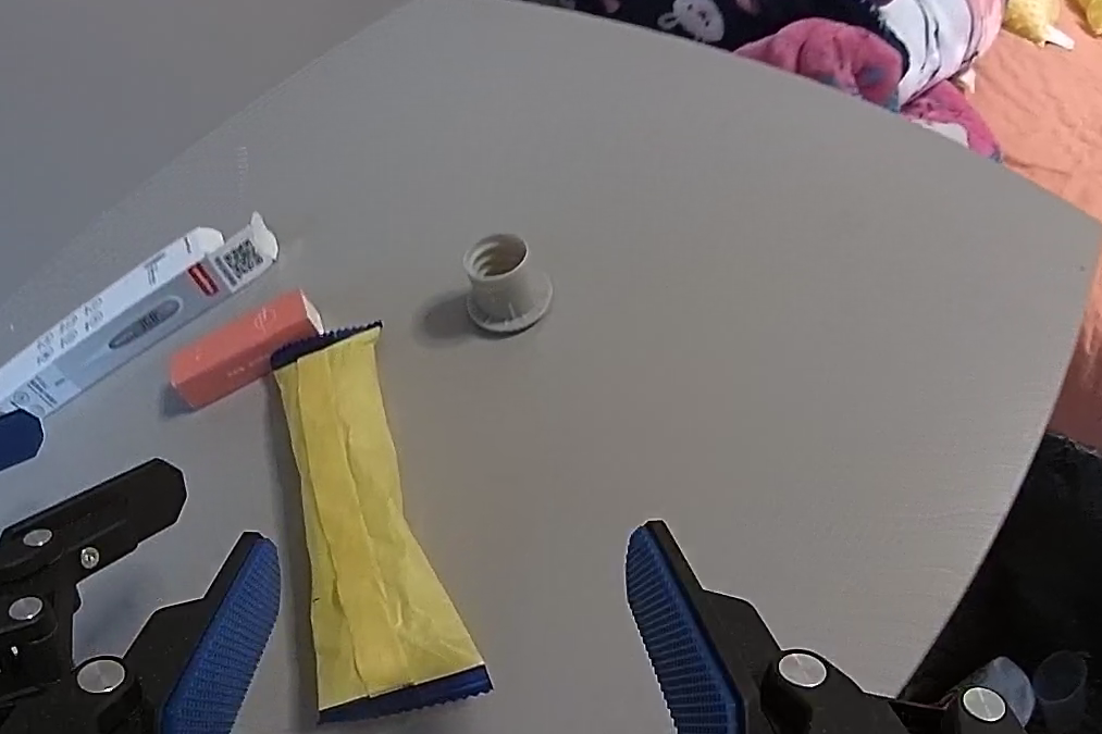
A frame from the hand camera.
(1) Teleop here, how wide is the small orange box @ <240, 349> so I can set the jaws?
Solution: 27 mm
(2) Which sits closer to the camera, the grey screw cap @ <505, 284> or the long white thermometer box @ <125, 320>, in this frame?
Solution: It's the grey screw cap.
(3) Quick check: how far is the small orange box @ <240, 349> from the grey screw cap @ <505, 284>?
Solution: About 109 mm, straight-line.
(4) Exceeds 12 mm in width: the grey screw cap @ <505, 284>?
Solution: Yes.
(5) How far would I have to move to get from the grey table @ <779, 249> to the long white thermometer box @ <125, 320> in a straight line?
Solution: It comes to 290 mm.
(6) What's the z-distance of the grey table @ <779, 249> from the camera?
Solution: 233 mm.
